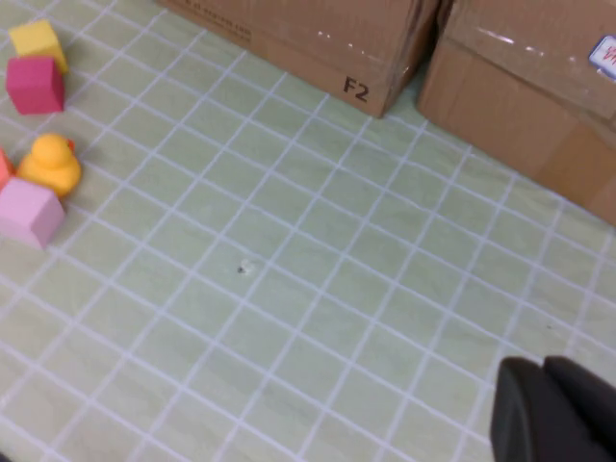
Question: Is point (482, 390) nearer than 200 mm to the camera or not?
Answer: No

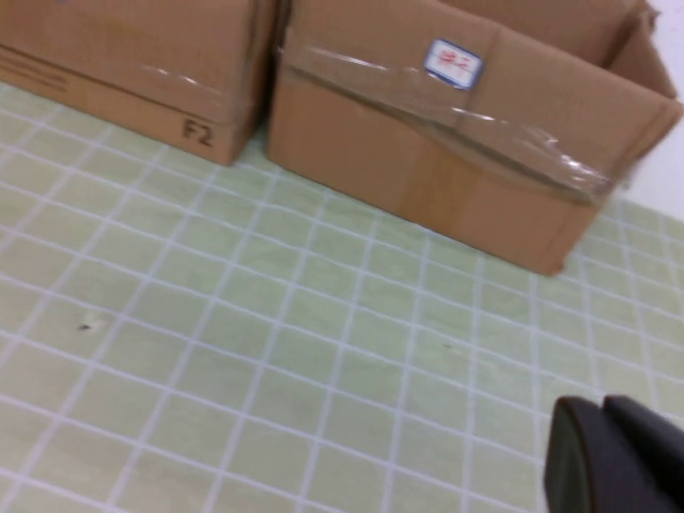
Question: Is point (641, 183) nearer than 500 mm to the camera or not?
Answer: No

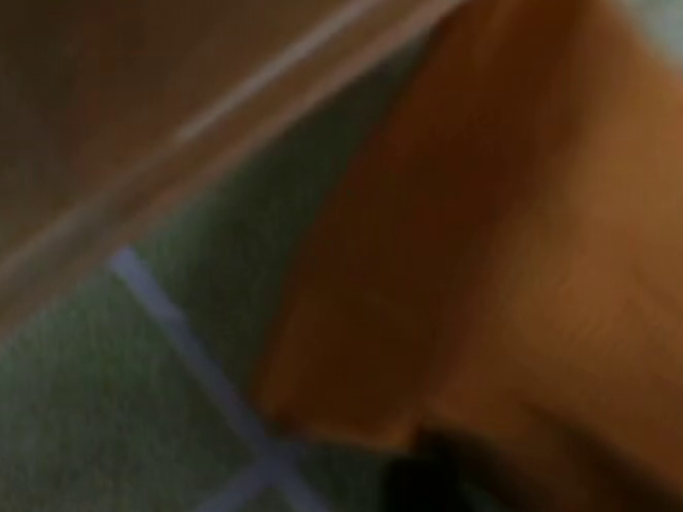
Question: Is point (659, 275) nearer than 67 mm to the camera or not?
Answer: No

